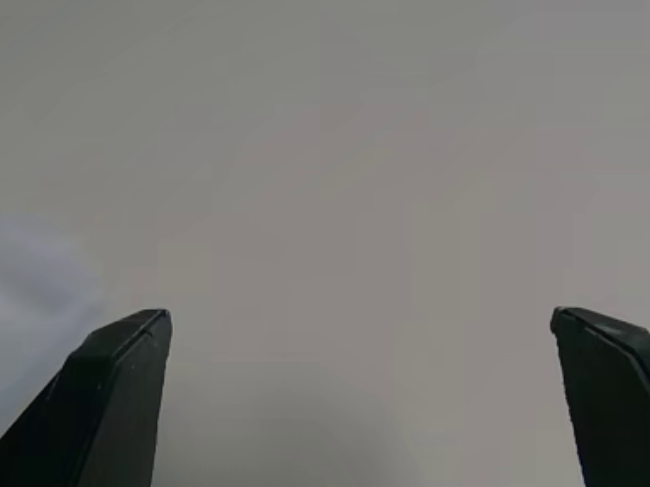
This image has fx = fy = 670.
[request] Determine whether the surface at <637, 164> is positioned farther from the camera than the surface at <344, 389>.
[reply] Yes
[request] What's the depth of the surface at <203, 156> in this frame? Report lengths in centimeters. Use a full sentence.
[reply] The image puts the surface at <203, 156> at a depth of 36 centimetres.
[request] Distance of the surface at <242, 298> from the lens? Report lengths in centimeters. Tell me briefly.
[reply] The depth of the surface at <242, 298> is 28 centimetres.
[request] Tell me how far into the scene the surface at <359, 438> sits, measured from the camera. Report lengths in centimeters. Use a full sentence.
[reply] Relative to the camera, the surface at <359, 438> sits at a depth of 23 centimetres.
[request] Quick one: depth of the surface at <366, 372>? Report lengths in centimeters. Use a full sentence.
[reply] Relative to the camera, the surface at <366, 372> sits at a depth of 25 centimetres.
[request] Find the distance between the surface at <437, 408> and the camera. Report lengths in centimeters. Use a full sentence.
[reply] The distance between the camera and the surface at <437, 408> comes out to 24 centimetres.
